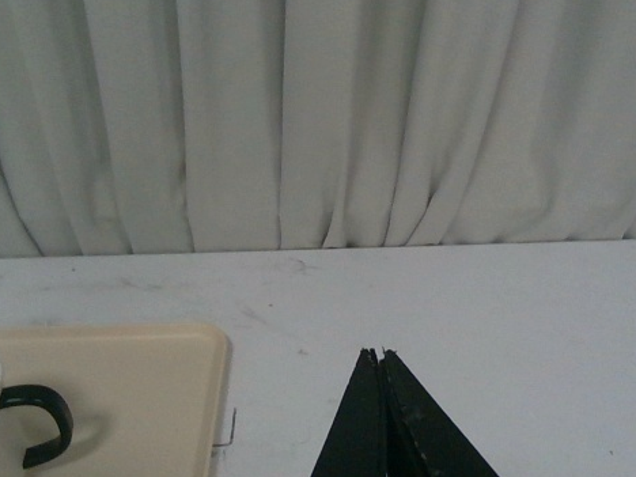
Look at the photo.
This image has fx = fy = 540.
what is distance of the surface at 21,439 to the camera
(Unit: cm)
34.9

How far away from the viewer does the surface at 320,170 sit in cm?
55.8

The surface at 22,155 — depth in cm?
53.4

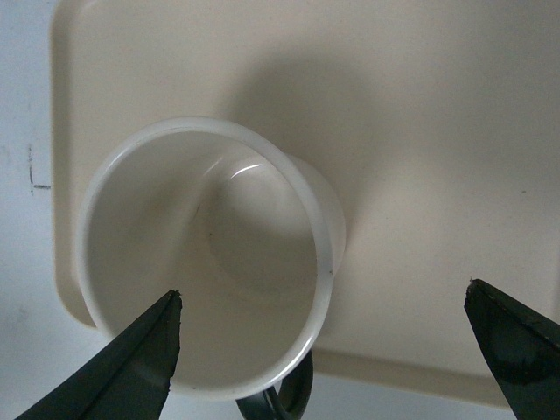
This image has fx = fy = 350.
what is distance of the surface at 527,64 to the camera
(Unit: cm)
16.3

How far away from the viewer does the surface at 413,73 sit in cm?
17.4

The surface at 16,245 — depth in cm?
24.8

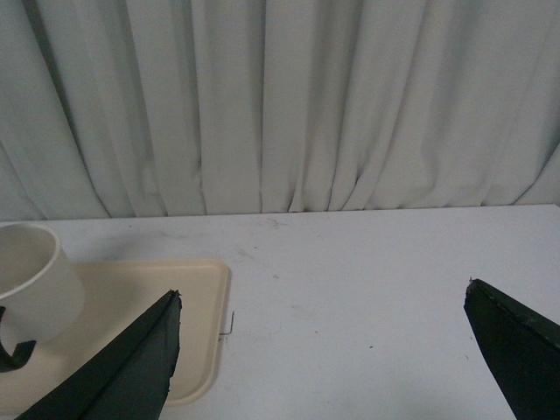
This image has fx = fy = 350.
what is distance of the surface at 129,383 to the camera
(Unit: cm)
7.2

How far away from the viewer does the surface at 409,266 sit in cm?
51.7

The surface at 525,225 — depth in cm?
60.2

